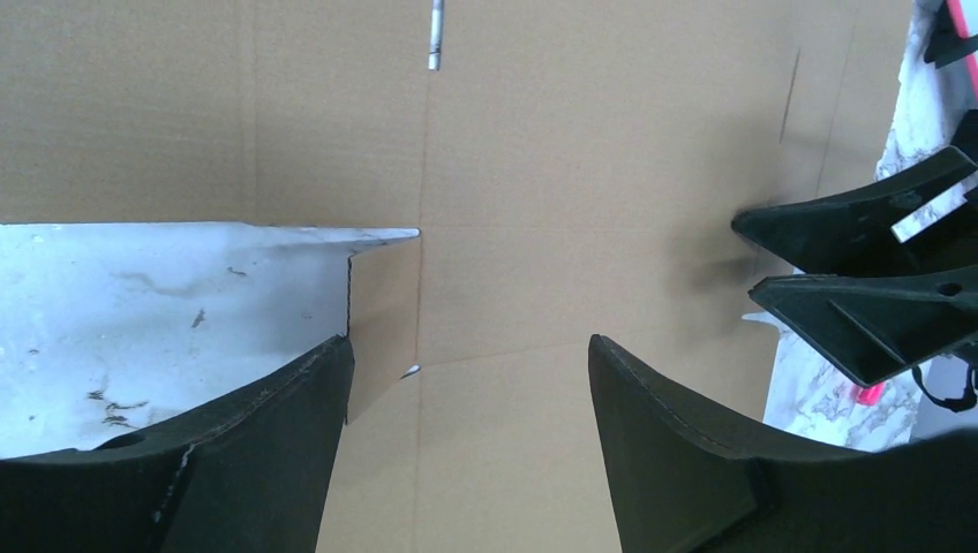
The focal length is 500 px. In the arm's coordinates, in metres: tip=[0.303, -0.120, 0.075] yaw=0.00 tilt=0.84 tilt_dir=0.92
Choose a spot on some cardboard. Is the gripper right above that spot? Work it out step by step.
Cardboard: pixel (606, 123)
Going straight down, the gripper lands at: (390, 301)
Gap right in the image ≈ 0.115 m
Gap up in the image ≈ 0.072 m
Image right, in the arm's axes = (cos(yaw), sin(yaw)) = (cos(0.00), sin(0.00)) = (1.000, 0.000)
Image up, in the arm's axes = (-sin(yaw), cos(yaw)) = (0.000, 1.000)
Move = gap right × image right + gap up × image up = 0.115 × (1.000, 0.000) + 0.072 × (0.000, 1.000) = (0.115, 0.072) m
Goal = tip + move = (0.303, -0.120) + (0.115, 0.072) = (0.418, -0.048) m
Distance to move = √(0.115² + 0.072²) = 0.136 m
Lined up (within 0.02 m)? 0.136 ≥ 0.02, so no
